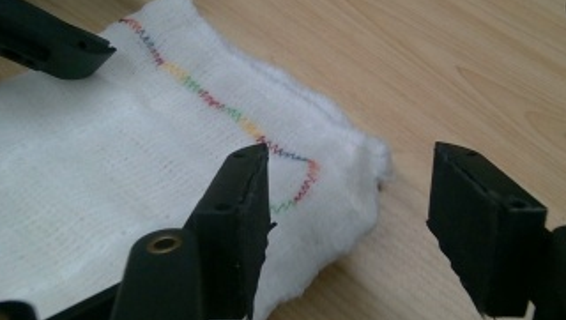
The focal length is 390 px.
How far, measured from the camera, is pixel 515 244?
0.220ft

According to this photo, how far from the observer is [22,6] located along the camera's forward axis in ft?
0.451

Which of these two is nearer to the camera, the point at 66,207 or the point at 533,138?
the point at 66,207

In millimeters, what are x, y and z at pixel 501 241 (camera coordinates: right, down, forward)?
(40, 15, 67)

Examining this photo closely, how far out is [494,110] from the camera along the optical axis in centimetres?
17.3

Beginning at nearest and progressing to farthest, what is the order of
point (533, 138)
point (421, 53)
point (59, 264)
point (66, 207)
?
point (59, 264)
point (66, 207)
point (533, 138)
point (421, 53)

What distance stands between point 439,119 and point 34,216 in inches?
6.55

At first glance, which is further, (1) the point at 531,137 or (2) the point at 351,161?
(1) the point at 531,137

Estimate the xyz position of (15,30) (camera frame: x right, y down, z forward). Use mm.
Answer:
(-92, -45, 139)

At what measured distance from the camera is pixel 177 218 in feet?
0.427

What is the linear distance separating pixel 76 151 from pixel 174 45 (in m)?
0.061

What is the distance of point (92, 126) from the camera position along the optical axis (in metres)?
0.162

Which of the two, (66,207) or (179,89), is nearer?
(66,207)

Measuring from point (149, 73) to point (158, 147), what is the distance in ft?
0.125

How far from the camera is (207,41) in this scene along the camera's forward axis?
0.585 ft

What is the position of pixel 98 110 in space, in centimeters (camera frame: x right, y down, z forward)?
(-7.6, -2.1, 16.5)

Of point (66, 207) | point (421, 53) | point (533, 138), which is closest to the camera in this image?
point (66, 207)

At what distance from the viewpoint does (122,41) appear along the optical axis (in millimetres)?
174

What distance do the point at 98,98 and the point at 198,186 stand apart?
0.066 m

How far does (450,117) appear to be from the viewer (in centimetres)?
17.1

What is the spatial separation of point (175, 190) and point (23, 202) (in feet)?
0.187

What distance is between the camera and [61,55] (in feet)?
0.494
